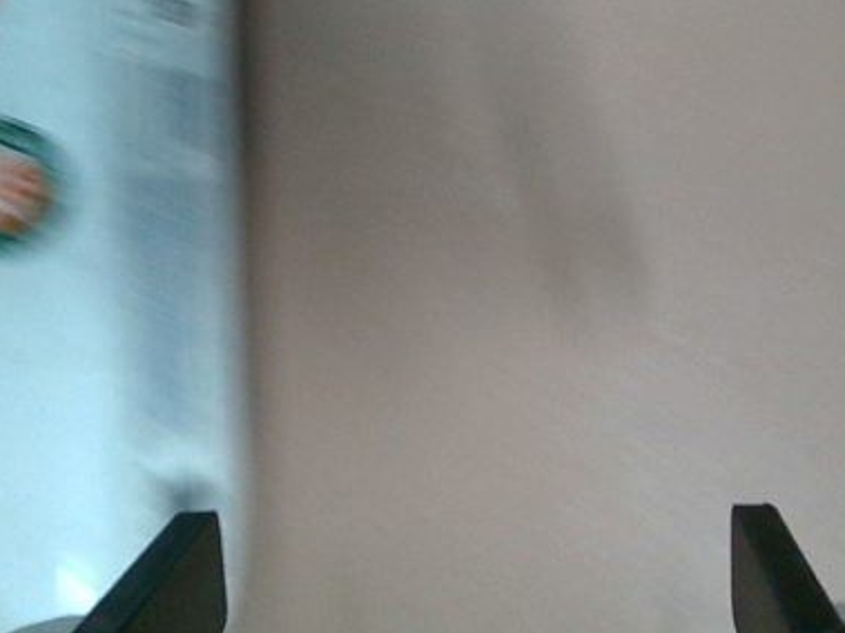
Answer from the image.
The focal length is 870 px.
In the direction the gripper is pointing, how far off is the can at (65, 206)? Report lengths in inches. 1.3 inches
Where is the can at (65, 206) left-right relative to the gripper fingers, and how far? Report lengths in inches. Left 3.7 inches
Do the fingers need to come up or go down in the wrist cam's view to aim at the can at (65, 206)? Up
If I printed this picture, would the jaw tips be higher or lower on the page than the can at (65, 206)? Lower
